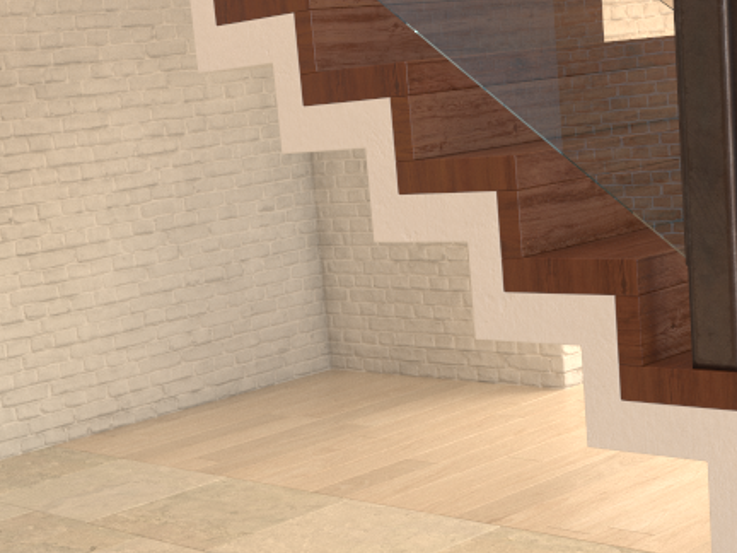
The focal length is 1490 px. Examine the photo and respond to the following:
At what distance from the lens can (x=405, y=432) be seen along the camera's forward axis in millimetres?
6365

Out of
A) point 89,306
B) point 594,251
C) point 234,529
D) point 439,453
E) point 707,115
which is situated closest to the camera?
point 707,115

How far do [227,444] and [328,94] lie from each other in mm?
3573

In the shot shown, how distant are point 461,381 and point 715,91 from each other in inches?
194

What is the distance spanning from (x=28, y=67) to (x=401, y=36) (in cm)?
375

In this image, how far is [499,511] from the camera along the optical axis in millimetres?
5063

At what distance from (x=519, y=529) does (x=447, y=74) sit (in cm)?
221

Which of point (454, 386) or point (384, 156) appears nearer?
point (384, 156)

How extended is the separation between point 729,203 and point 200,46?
1.34 m

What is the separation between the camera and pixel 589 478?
17.6 feet

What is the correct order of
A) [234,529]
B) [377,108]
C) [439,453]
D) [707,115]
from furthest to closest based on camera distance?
[439,453] → [234,529] → [377,108] → [707,115]

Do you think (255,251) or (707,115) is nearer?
(707,115)

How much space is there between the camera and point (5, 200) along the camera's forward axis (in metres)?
6.57

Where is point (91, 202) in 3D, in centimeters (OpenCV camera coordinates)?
(-129, -34, 690)

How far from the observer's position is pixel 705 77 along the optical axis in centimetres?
250

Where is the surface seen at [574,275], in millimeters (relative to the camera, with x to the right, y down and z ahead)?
(368, 2, 2725)

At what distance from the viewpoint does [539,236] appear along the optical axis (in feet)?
9.31

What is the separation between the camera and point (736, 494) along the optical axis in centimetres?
255

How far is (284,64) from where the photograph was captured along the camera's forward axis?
317 cm

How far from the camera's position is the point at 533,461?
568cm

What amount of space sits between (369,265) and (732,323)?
17.1 feet

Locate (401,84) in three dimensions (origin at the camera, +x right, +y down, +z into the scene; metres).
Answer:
(0.06, -0.37, 2.95)
